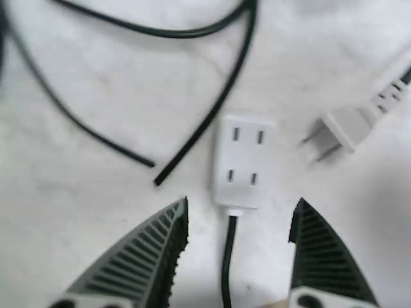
| the white outlet block at pixel (245, 161) observed depth | 15.6 cm |
| viewer distance to the loose white two-prong plug at pixel (340, 131) | 14.4 cm |
| the surface at (220, 260) depth from viewpoint | 18.3 cm |
| camera-to-surface at (397, 18) distance | 14.0 cm |
| more remote of the surface at (175, 72) and the surface at (208, 227) | the surface at (208, 227) |
| viewer distance to the surface at (122, 48) | 15.1 cm |
| Euclidean the surface at (175, 72)–the loose white two-prong plug at pixel (340, 131) | 8.9 cm |
